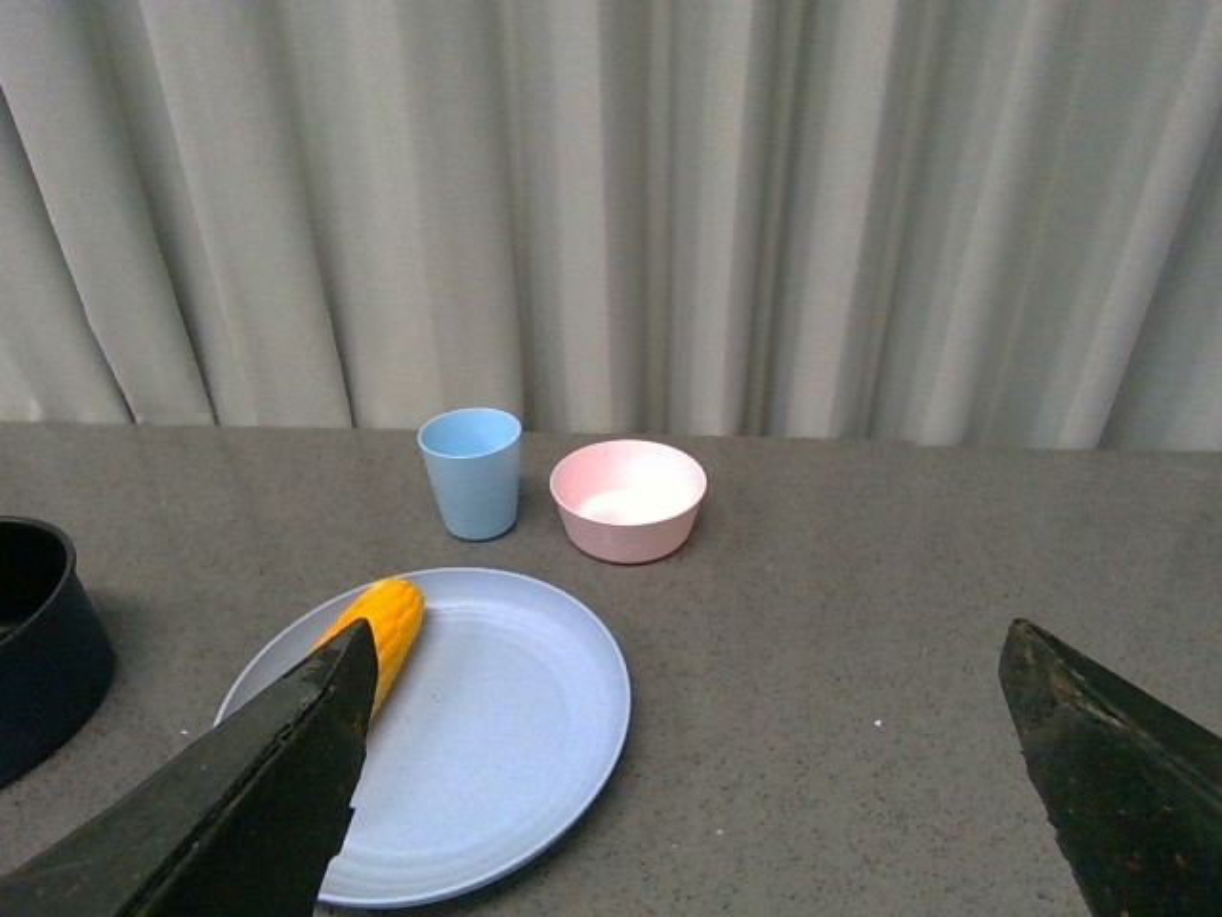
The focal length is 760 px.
For someone standing behind the camera and looking the same way, is the corn to their left or right?
(A) left (B) right
(A)
Would taping a card over the right half of the image leave the corn mostly uncovered?
(A) no (B) yes
(B)
